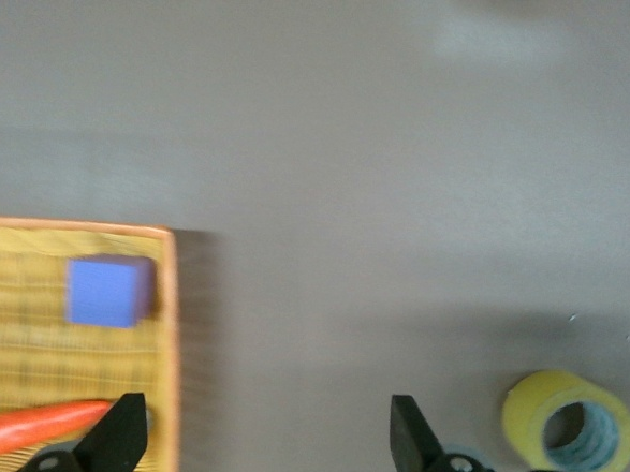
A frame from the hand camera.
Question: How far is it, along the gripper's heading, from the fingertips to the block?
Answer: Measured along the approach axis, the fingertips are short of the block by 8.8 inches.

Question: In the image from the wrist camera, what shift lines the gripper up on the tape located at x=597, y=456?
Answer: Along its own axes, the gripper should go toward the tape located at x=597, y=456 by 12.6 inches to the right and 6.3 inches down.

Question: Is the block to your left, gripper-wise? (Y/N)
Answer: Y

